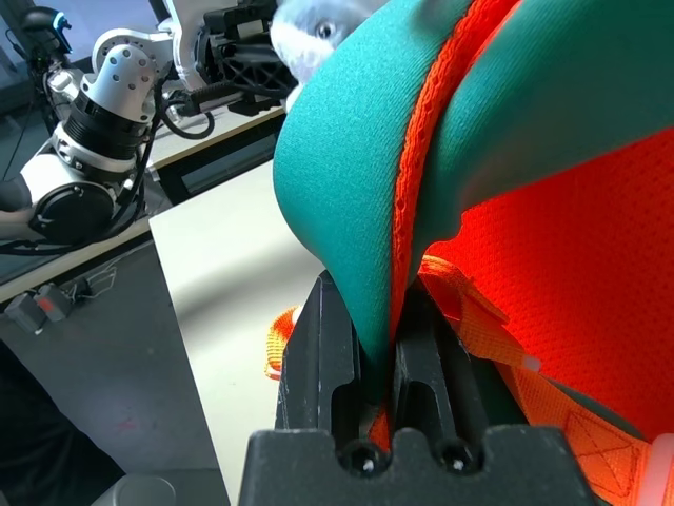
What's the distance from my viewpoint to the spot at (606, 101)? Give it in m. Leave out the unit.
0.072
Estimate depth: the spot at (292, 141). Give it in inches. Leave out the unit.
3.6
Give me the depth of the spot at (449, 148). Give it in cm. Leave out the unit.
7.4
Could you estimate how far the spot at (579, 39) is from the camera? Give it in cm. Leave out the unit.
6.4
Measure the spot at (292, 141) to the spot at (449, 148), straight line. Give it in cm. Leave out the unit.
3.5
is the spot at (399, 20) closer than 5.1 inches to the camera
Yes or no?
yes
